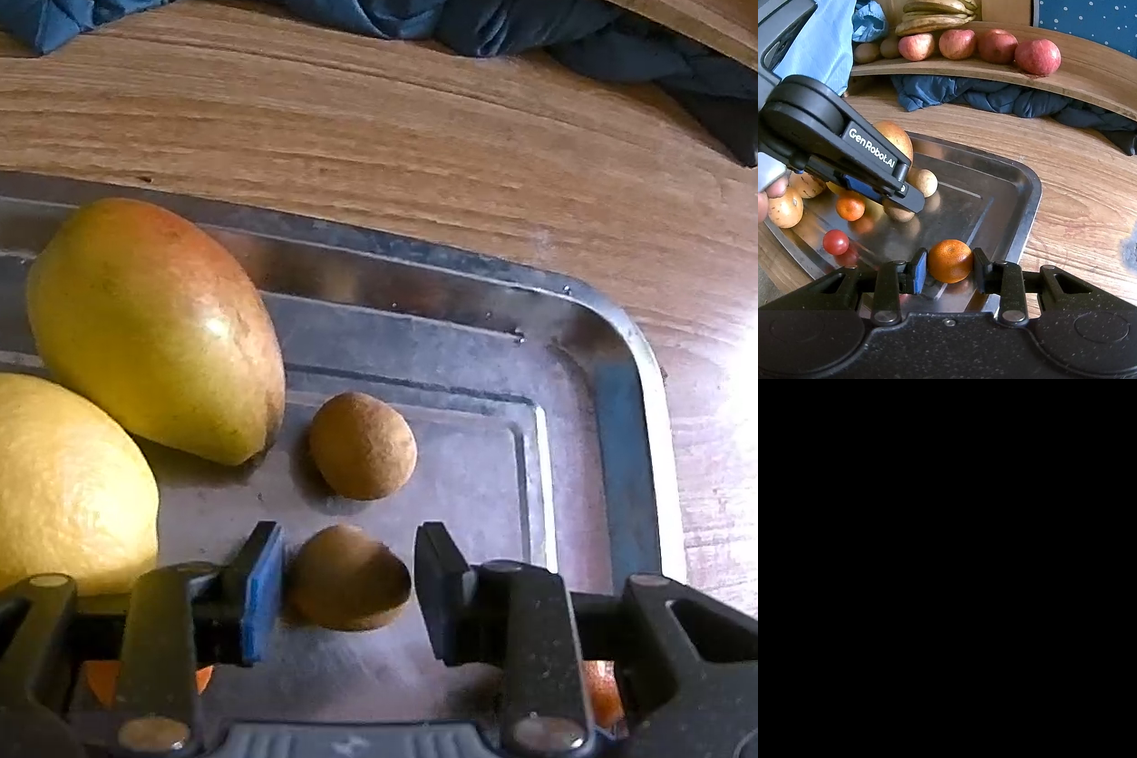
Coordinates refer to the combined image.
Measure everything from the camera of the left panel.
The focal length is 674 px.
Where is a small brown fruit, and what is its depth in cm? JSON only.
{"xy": [362, 445], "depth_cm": 17.1}
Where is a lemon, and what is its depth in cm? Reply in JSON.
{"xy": [24, 482], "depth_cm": 11.4}
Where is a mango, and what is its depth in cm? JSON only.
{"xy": [156, 327], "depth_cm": 13.8}
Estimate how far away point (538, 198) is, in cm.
25.8
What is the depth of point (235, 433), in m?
0.158
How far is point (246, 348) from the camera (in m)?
0.153
